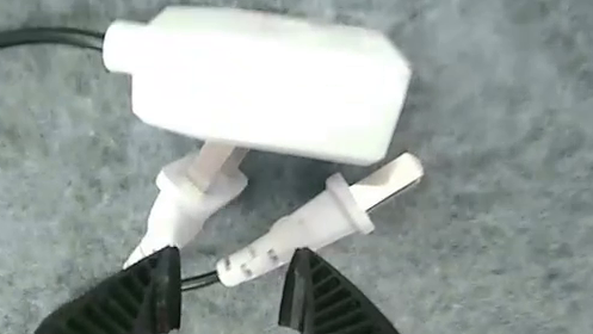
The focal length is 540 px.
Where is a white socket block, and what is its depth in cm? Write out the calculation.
Pixel: (265, 86)
Opposite edges: (102, 55), (403, 103)
Size in pixels = sqrt((403 - 102)^2 + (103 - 55)^2) = 305 px
Physical size ≈ 5.8 cm
Distance from the camera = focal length * physical size / size in pixels = 540 * 5.8 / 305 = 10.3 cm
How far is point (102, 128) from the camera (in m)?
0.13
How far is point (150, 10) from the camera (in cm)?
11.7
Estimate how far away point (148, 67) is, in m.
0.10
